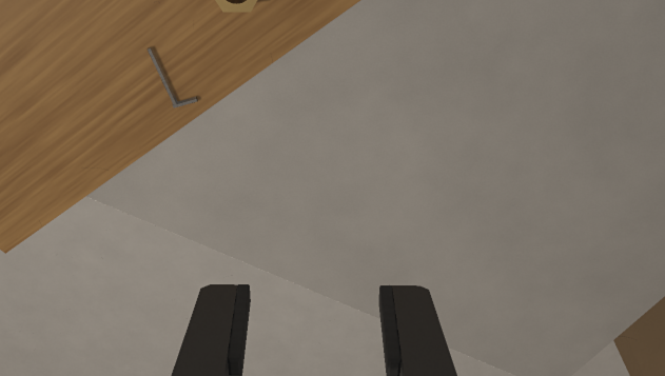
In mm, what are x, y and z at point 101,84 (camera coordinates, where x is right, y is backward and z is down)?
(-136, -419, -61)

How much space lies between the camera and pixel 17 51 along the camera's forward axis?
40.5 cm

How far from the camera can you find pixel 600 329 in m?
0.55

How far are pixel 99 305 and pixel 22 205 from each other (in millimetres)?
1009

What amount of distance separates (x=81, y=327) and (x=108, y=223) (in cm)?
28.4

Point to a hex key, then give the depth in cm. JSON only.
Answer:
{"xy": [167, 83], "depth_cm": 41.7}

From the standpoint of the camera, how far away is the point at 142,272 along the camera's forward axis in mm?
1370

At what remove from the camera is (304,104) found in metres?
0.43

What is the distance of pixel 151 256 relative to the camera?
1347 millimetres

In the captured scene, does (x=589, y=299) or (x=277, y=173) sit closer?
(x=277, y=173)

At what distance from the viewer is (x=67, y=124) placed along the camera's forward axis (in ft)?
1.42

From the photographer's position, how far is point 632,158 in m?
0.46

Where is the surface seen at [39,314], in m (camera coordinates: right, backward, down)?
(-0.588, -1.427, 0.254)

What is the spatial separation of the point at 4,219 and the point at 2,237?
16 millimetres

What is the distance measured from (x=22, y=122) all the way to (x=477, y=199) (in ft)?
0.96

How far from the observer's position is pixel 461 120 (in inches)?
17.43
